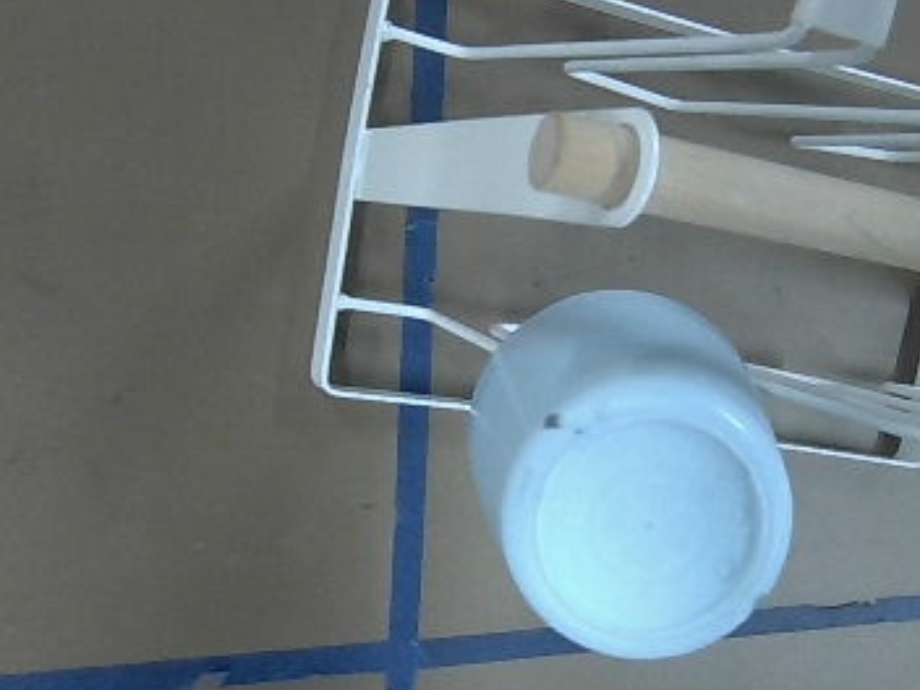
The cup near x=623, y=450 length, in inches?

3.2 inches.

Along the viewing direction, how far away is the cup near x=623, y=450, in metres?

0.231 metres.

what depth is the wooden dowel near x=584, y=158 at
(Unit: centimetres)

19.5 centimetres.

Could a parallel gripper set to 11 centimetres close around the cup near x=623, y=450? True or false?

True.

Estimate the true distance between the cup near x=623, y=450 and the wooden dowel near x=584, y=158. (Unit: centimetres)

6.1 centimetres.

